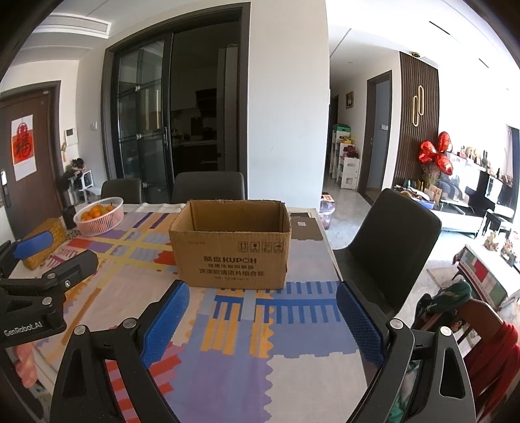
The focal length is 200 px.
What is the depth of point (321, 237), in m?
0.620
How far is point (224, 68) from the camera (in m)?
1.332
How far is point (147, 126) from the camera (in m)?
1.503
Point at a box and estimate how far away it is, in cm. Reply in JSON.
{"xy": [224, 244], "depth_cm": 35.8}
